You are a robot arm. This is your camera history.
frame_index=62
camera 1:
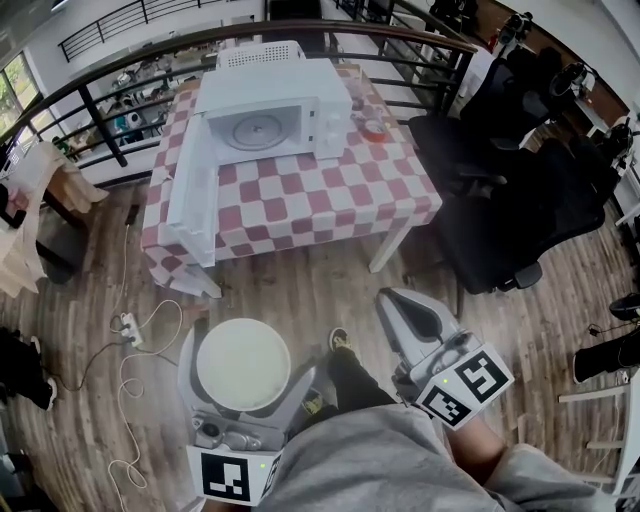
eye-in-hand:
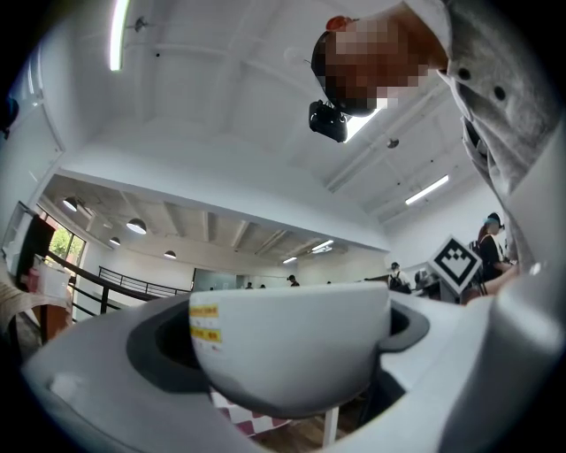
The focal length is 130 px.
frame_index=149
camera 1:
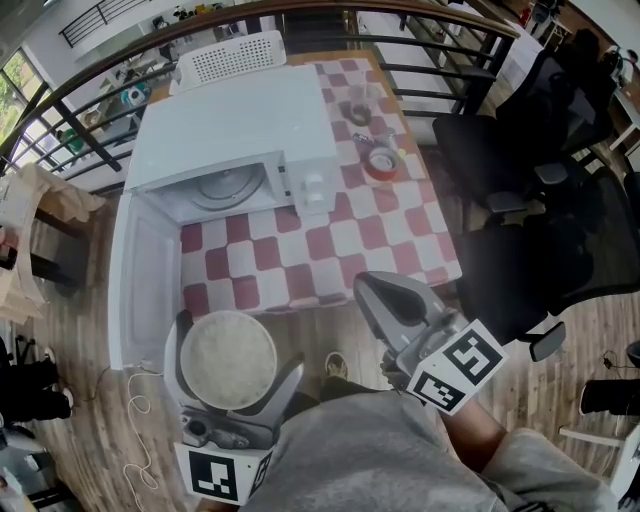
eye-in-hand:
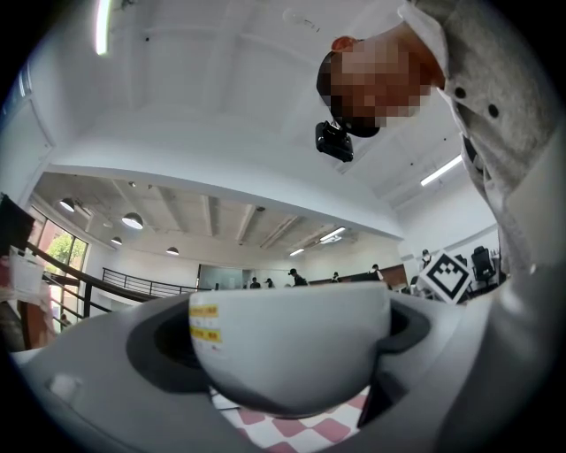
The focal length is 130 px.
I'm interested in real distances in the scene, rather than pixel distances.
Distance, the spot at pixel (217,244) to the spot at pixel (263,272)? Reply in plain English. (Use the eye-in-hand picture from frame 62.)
That's roughly 3.01 metres.
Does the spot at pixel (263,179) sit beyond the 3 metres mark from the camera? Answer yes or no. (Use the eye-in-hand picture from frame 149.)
No.
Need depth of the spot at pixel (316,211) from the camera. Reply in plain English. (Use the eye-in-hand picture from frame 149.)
The spot at pixel (316,211) sits about 2.08 metres away.
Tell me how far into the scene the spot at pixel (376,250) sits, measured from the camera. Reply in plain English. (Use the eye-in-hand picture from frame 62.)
About 3.80 metres from the camera.
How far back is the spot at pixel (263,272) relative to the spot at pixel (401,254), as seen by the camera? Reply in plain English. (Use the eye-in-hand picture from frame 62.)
3.53 metres more distance.
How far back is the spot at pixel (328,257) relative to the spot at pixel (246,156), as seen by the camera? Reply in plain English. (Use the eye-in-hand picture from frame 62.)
My estimate is 4.42 metres.
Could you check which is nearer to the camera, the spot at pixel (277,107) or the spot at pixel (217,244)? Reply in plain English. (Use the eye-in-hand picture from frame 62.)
The spot at pixel (277,107) is the nearer one.
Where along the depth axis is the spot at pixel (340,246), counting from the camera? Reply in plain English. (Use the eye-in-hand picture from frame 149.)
Its depth is about 6.34 metres.
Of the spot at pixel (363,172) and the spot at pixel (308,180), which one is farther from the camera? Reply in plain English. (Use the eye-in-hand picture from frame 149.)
I think the spot at pixel (363,172).
